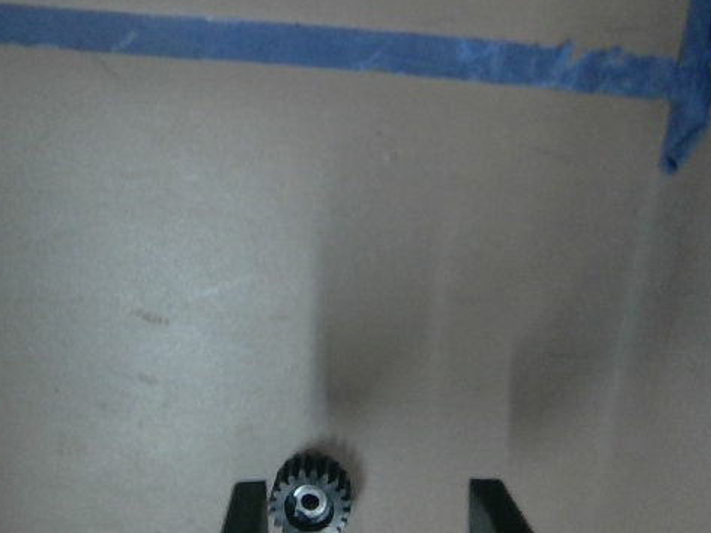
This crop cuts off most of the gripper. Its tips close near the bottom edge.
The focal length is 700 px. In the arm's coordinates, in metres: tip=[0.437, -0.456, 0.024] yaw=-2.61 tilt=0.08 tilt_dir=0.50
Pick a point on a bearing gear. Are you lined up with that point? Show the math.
Bearing gear: at (310, 497)
Going straight down, the gripper lands at: (368, 465)
Gap right in the image ≈ -0.015 m
Gap up in the image ≈ -0.006 m
Image right, in the arm's axes = (cos(yaw), sin(yaw)) = (cos(-2.61), sin(-2.61)) = (-0.862, -0.507)
Image up, in the arm's axes = (-sin(yaw), cos(yaw)) = (0.507, -0.862)
Move = gap right × image right + gap up × image up = -0.015 × (-0.862, -0.507) + (-0.006) × (0.507, -0.862) = (0.010, 0.013) m
New position = tip + move = (0.437, -0.456) + (0.010, 0.013) = (0.447, -0.443) m
Distance to move = √(0.010² + 0.013²) = 0.016 m
Lined up (within 0.02 m)? 0.016 < 0.02, so yes
